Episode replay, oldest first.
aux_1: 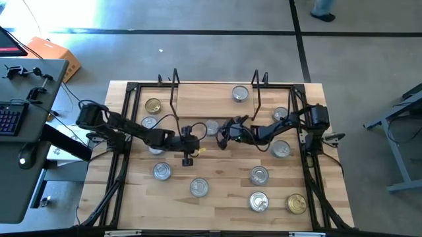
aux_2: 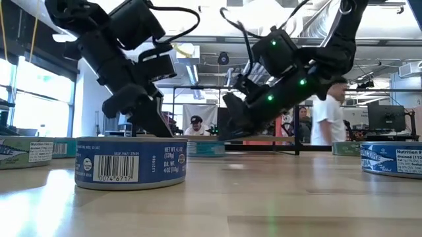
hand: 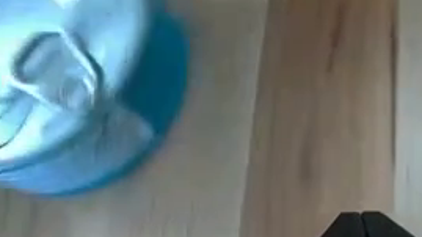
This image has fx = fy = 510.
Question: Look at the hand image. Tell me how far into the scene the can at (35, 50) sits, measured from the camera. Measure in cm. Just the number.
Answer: 15.5

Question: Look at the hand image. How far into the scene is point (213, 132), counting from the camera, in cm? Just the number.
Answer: 16.2

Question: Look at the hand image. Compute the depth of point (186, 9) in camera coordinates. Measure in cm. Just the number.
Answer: 18.4

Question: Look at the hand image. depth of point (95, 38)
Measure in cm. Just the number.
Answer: 15.0

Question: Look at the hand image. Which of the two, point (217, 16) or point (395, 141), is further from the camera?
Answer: point (217, 16)

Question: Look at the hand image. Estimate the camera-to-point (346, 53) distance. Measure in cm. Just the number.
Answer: 15.5

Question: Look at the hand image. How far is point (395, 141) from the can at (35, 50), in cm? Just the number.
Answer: 10.4

